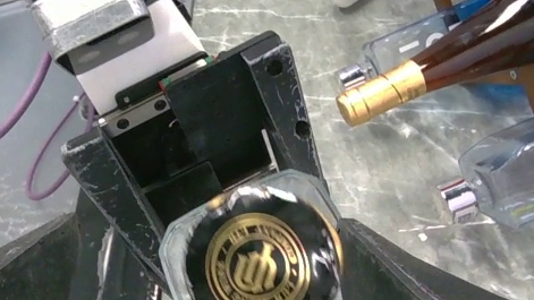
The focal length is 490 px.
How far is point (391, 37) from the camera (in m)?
0.450
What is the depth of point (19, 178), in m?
0.649
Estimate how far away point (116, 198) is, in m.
0.225
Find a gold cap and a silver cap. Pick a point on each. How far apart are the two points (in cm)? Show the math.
Gold cap: pixel (397, 86), depth ≈ 36.8 cm
Silver cap: pixel (457, 202), depth ≈ 37.1 cm
Difference across the image ≈ 9.9 cm
Depth difference = 37.1 - 36.8 = 0.3 cm
Total distance = sqrt(difference across the image^2 + depth difference^2) = sqrt(9.9^2 + 0.3^2) = 9.9 cm
